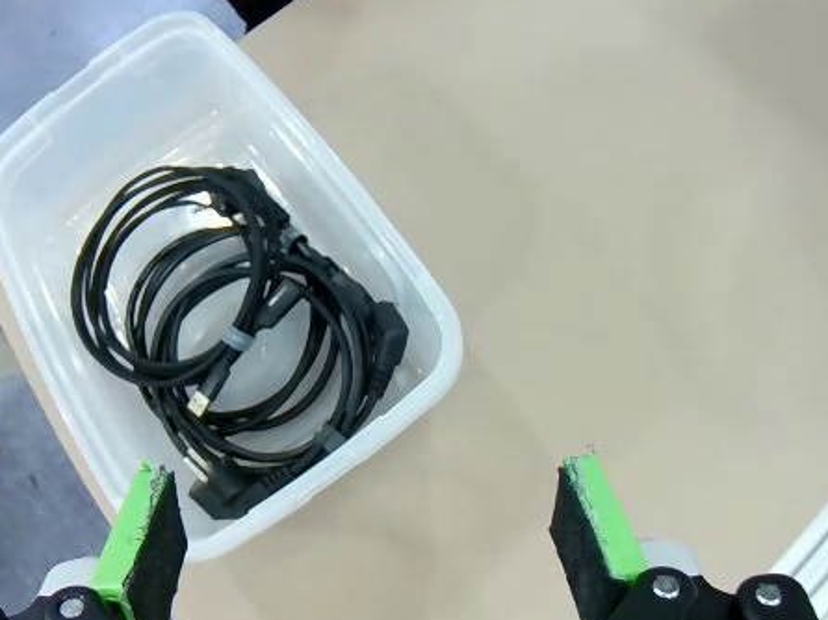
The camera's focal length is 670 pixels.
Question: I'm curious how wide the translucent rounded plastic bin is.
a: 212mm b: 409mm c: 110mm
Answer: a: 212mm

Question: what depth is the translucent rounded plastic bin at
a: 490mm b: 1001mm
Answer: a: 490mm

